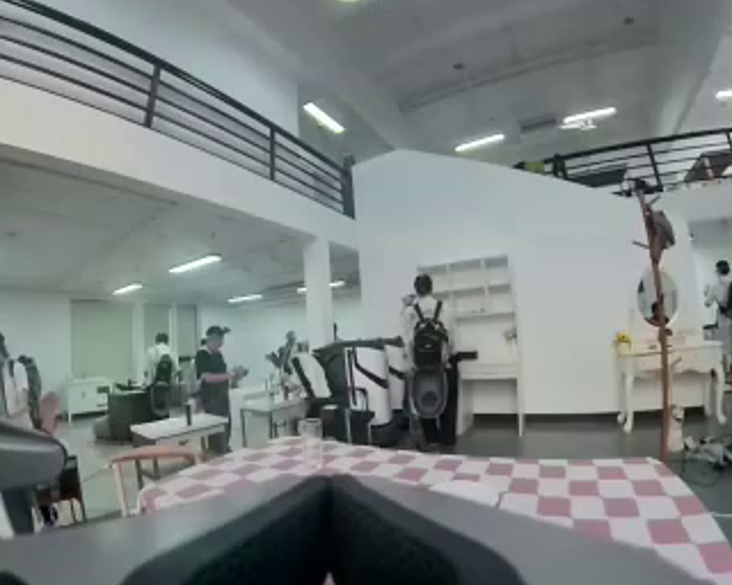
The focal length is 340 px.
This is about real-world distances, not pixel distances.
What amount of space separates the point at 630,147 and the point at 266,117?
212.89 inches

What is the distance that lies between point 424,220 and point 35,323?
6.448 m

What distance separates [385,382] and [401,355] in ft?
2.434

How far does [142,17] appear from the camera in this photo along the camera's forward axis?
250.8cm

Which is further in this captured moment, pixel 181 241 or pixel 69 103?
pixel 181 241

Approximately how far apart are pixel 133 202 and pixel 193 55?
5.632 feet

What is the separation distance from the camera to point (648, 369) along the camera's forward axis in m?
2.710

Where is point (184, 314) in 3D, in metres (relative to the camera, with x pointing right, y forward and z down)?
(-3.105, 5.420, 0.358)

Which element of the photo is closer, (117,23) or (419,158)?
(117,23)

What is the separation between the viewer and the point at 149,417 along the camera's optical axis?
4275 millimetres

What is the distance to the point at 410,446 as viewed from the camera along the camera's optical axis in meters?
3.167

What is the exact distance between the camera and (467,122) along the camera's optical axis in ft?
24.923

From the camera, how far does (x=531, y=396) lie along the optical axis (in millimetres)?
3619

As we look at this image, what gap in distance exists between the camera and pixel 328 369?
3311 millimetres

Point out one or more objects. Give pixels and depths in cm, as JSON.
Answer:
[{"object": "checked table", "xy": [591, 487], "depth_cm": 61.5}]

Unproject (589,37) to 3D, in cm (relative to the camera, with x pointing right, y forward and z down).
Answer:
(396.4, 479.8, -444.0)

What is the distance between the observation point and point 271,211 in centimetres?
348.0

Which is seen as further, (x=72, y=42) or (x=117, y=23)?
(x=117, y=23)
